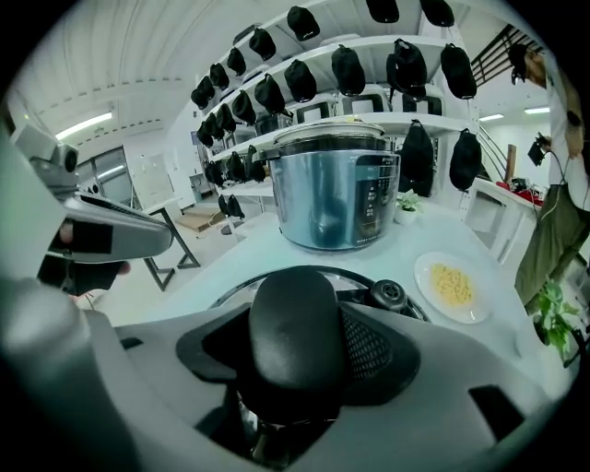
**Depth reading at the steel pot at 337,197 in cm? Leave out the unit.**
18.3

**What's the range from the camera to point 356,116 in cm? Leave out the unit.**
50.2

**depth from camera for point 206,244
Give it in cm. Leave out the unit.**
178.1

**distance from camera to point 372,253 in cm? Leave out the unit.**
24.7

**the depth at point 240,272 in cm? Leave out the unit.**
24.9

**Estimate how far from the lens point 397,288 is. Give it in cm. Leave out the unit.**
11.3

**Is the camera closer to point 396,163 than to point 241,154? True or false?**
true

